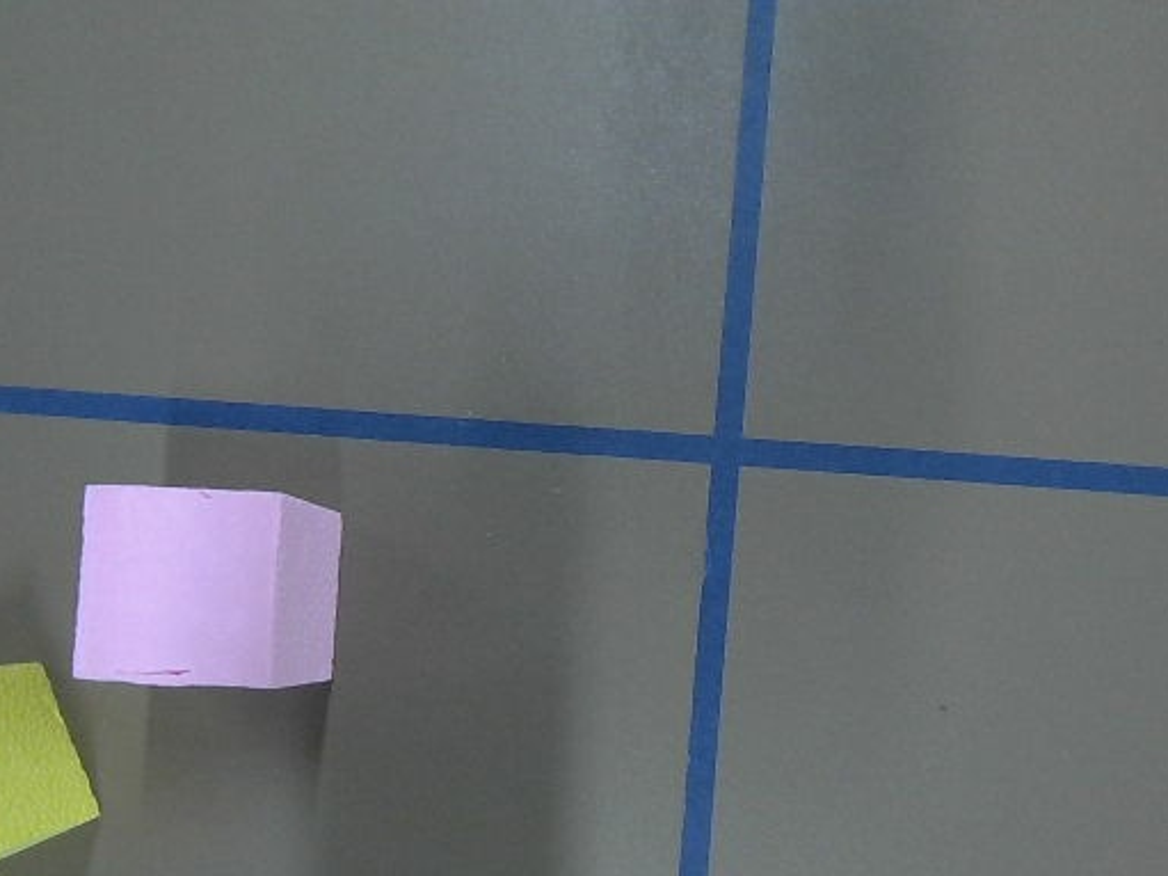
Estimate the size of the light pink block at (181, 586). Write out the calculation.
Actual size: about 8.3 cm
Edge pixels: (78, 580), (338, 597)
Size in the image = sqrt((338 - 78)^2 + (597 - 580)^2) = 261 px
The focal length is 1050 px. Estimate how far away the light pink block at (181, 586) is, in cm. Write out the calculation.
Distance from the camera = focal length * actual size / size in the image = 1050 * 8.3 / 261 = 33.4 cm
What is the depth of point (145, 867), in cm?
37.9
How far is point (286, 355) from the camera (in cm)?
38.7
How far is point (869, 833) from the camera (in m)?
0.367
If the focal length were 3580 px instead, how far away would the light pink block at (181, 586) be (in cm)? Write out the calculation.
Distance from the camera = focal length * actual size / size in the image = 3580 * 8.3 / 261 = 113.8 cm
